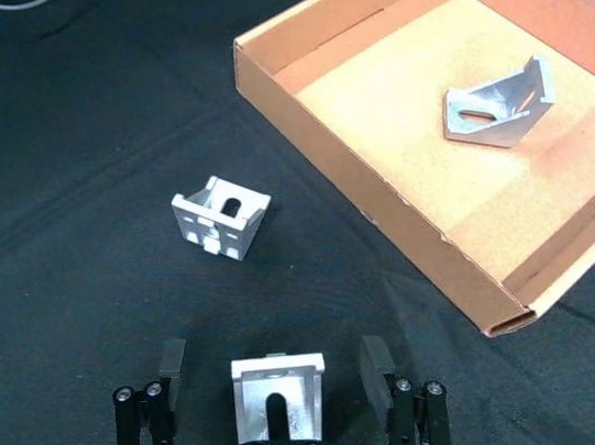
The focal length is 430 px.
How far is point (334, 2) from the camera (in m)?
0.27
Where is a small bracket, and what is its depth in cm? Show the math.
Location: (493, 112)
Opposite edges: (490, 83), (514, 145)
Size in the image = sqrt((514 - 490)**2 + (145 - 83)**2) = 66 px
Actual size ~ 4.0 cm
Depth = focal length * actual size / size in the image = 430 * 4.0 / 66 = 26.1 cm
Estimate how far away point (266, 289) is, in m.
0.22
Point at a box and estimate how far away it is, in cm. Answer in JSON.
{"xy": [351, 70], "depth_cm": 28.5}
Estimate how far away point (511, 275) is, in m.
0.22
